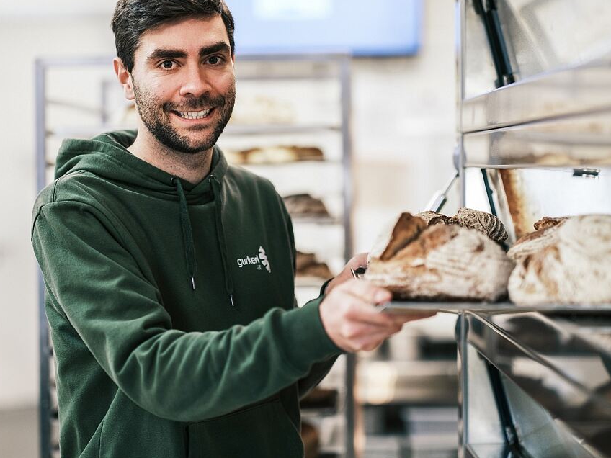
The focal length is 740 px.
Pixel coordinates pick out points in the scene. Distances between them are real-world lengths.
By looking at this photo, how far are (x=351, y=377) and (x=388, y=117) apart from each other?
2272 millimetres

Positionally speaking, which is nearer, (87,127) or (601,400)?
(601,400)

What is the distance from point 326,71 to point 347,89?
1.43 feet

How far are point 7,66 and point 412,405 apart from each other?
3.42m

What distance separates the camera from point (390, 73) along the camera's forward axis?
15.3 feet

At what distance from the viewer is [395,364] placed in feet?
13.2

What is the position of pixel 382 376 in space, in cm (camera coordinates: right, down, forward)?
(40, 76, 387)

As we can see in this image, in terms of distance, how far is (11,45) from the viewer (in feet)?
16.2

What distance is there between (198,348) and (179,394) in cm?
7

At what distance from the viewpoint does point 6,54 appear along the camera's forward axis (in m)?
4.93

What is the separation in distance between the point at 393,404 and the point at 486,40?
2.53m

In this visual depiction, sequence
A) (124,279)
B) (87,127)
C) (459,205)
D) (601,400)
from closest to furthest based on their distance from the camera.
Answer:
(601,400) < (124,279) < (459,205) < (87,127)

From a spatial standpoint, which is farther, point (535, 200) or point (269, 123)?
point (269, 123)

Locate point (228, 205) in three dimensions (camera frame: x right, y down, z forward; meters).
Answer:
(-0.16, -0.05, 1.54)

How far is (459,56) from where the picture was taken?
1.43 meters

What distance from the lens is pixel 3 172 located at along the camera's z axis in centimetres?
490

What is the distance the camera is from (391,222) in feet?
3.47

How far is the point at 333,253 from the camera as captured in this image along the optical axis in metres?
4.49

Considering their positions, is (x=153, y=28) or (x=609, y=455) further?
(x=153, y=28)

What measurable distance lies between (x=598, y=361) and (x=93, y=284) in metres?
0.72

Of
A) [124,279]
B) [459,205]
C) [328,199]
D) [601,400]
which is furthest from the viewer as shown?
[328,199]

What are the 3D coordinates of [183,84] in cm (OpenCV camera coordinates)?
(-22, -26, 133)

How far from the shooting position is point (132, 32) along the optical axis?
1342mm
